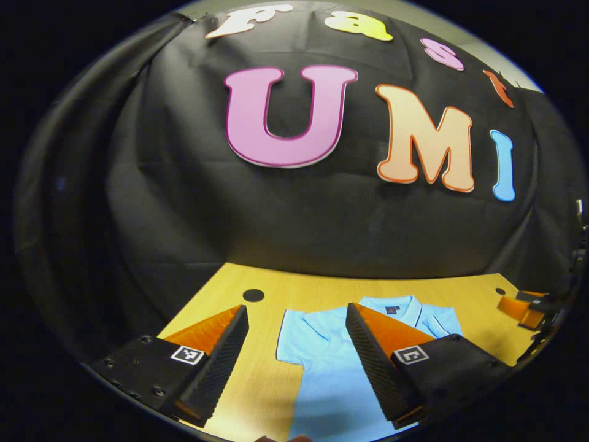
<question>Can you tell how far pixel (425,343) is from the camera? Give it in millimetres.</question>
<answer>Looks like 62 mm.</answer>
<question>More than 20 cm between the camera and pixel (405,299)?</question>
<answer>yes</answer>
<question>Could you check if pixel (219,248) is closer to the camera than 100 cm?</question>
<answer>yes</answer>
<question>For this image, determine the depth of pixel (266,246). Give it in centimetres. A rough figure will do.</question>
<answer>Looks like 51 cm.</answer>
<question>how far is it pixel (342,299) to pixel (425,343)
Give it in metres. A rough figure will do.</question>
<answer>Estimated: 0.40 m.</answer>
